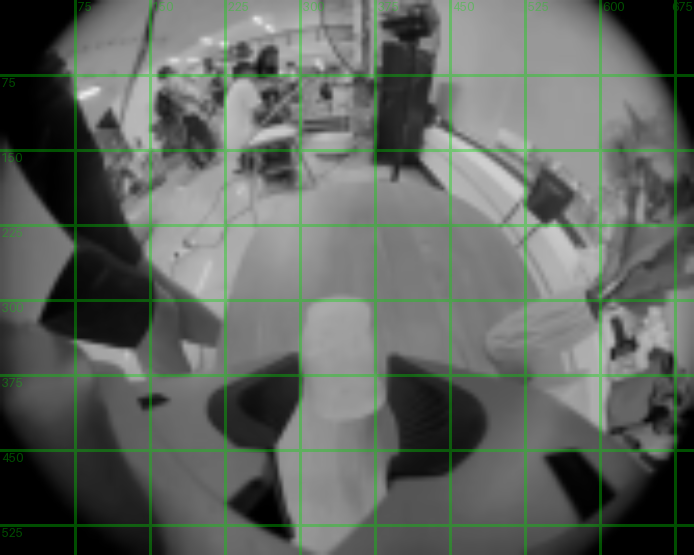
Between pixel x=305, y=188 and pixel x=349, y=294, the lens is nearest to pixel x=349, y=294.
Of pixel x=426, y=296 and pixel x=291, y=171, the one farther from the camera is pixel x=291, y=171.
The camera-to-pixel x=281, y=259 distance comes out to 9.0 inches.
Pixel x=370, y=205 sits 11.5 inches from the camera.
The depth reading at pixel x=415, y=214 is 11.0 inches.
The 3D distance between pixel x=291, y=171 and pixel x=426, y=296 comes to 63.8 inches.
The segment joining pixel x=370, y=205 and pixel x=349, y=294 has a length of 7.4 inches.
